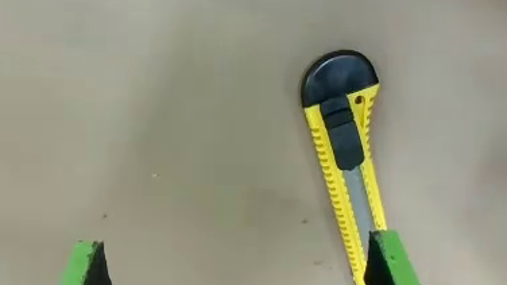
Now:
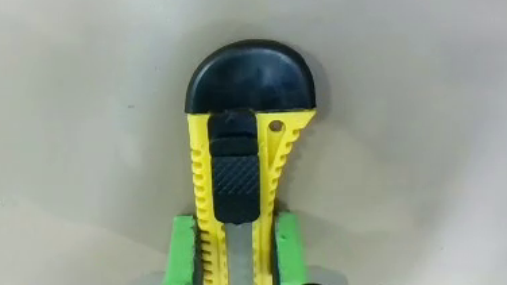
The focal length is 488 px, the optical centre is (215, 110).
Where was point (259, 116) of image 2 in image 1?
[348, 96]
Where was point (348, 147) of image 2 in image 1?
[394, 120]
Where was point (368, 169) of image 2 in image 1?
[407, 134]
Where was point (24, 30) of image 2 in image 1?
[186, 50]
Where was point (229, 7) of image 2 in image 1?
[321, 33]
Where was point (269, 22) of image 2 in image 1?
[345, 42]
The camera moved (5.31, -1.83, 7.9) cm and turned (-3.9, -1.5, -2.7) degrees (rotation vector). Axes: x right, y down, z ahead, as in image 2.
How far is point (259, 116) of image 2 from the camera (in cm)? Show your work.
Match in image 1: (348, 96)
Lens distortion: small
Corrected for the turn = (348, 96) rotated by (3.9, 1.5, 2.7) degrees = (364, 69)
Parallax in x = 364 - 259 = 105 px
Pixels from centre = 364 - 215 = 149 px
Depth = (focal length * move right - pixels from centre * move ahead) / parallax = (488 * 5.31 - 149 * 7.9) / 105 = (2591.28 - 1177.1) / 105 = 1414.18 / 105 = 13.5 cm
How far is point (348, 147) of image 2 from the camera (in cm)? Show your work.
Match in image 1: (394, 120)
Lens distortion: too large to triangulate
Estimated depth ~ 15.2 cm
